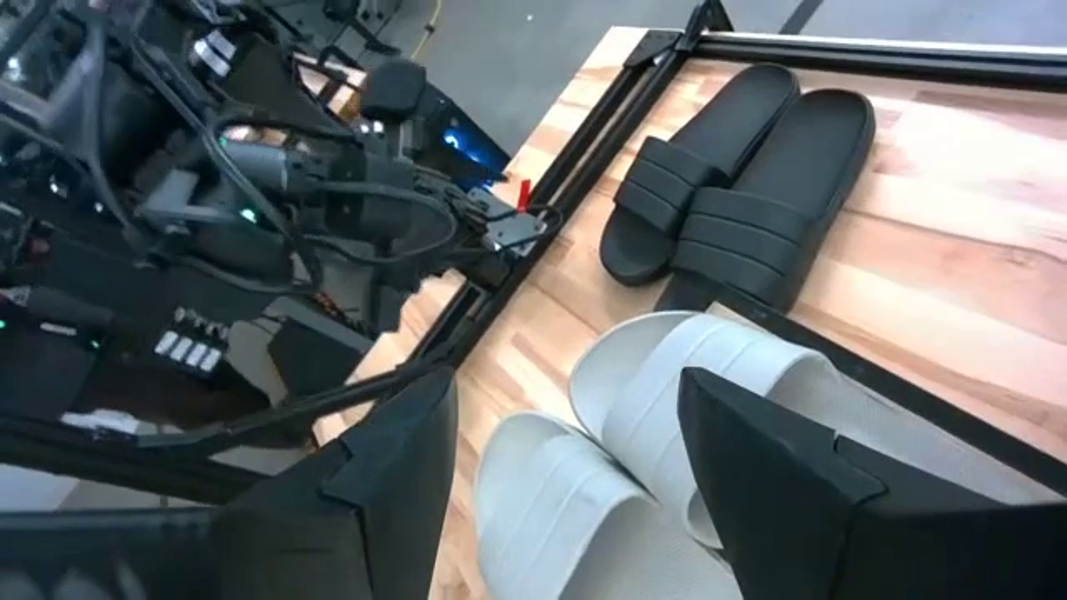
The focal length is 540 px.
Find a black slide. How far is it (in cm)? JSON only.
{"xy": [687, 164], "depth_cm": 52.2}
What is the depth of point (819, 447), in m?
0.071
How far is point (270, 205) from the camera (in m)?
0.288
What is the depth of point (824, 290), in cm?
45.2
